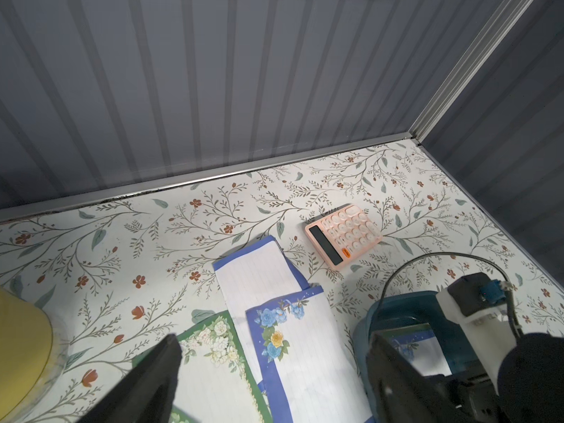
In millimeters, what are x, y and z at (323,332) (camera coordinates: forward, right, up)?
(338, 57, -161)

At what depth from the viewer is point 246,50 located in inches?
13.59

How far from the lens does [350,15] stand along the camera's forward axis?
381mm

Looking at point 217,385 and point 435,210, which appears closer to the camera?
point 217,385

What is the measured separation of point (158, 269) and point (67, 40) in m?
0.27

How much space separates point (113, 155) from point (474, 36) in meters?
0.78

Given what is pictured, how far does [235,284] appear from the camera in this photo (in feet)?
1.14

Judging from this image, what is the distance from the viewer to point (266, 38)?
34.6cm

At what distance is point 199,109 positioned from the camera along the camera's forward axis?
0.38 metres

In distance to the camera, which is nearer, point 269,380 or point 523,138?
point 269,380

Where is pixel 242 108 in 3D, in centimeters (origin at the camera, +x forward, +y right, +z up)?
(41.8, -7.1, 17.0)

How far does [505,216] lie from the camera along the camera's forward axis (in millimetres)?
607

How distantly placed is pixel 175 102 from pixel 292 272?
30.2 cm

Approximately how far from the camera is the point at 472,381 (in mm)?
233

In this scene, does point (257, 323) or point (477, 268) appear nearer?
point (257, 323)

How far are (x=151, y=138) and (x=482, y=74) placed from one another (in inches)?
29.31

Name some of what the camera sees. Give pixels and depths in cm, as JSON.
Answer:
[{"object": "pinkish calculator", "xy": [342, 234], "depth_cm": 42.8}]

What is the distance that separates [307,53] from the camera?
15.53 inches
